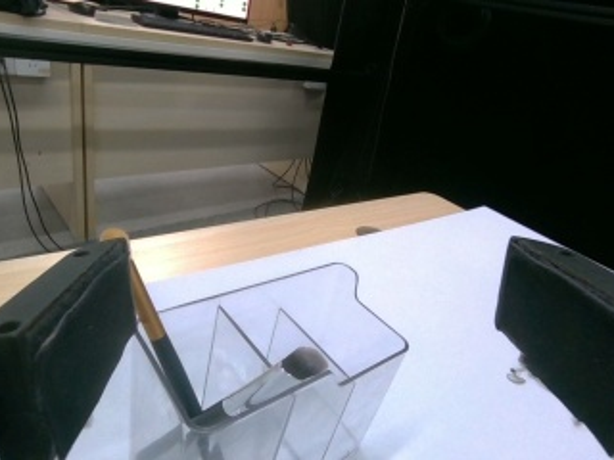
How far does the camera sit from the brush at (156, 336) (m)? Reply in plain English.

I'd say 0.17 meters.

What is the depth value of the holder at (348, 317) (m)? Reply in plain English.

Estimated at 0.25 meters.

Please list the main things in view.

The photo shows a clear compartmented holder containing brushes, a white sheet on a wooden table, two dark gripper fingers, and a desk with a keyboard and part of a screen in the background.

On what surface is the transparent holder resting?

The transparent holder is resting on a white sheet.

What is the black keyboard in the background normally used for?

Typing on a computer.

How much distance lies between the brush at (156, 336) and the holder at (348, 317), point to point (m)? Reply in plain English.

That's roughly 0.12 meters.

